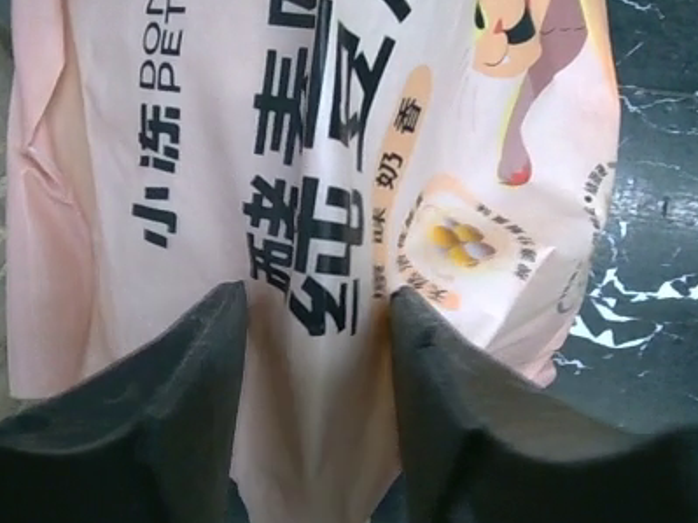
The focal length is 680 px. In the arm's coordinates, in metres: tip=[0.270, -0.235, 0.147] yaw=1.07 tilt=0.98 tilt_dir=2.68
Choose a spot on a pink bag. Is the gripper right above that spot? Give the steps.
Pink bag: pixel (273, 97)
Spot straight below the gripper: (315, 304)
Error right in the image ≈ -0.008 m
Error up in the image ≈ 0.041 m
Image right, in the arm's axes = (cos(yaw), sin(yaw)) = (cos(1.07), sin(1.07)) = (0.480, 0.877)
Image up, in the arm's axes = (-sin(yaw), cos(yaw)) = (-0.877, 0.480)
Move = error right × image right + error up × image up = -0.008 × (0.480, 0.877) + 0.041 × (-0.877, 0.480) = (-0.040, 0.013) m
New position = tip + move = (0.270, -0.235) + (-0.040, 0.013) = (0.230, -0.222) m
Distance to move = √((-0.040)² + 0.013²) = 0.042 m
Lined up (within 0.02 m)? 0.042 ≥ 0.02, so no
